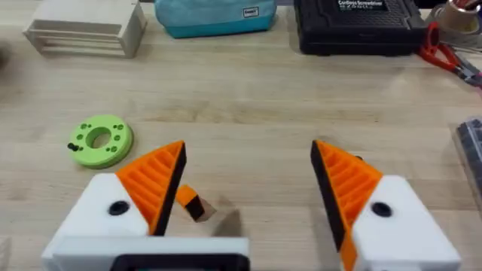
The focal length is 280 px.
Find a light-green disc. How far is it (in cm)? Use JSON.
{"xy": [101, 157], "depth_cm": 40.5}
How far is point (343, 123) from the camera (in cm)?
46.6
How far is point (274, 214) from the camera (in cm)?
38.8
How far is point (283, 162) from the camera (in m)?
0.43
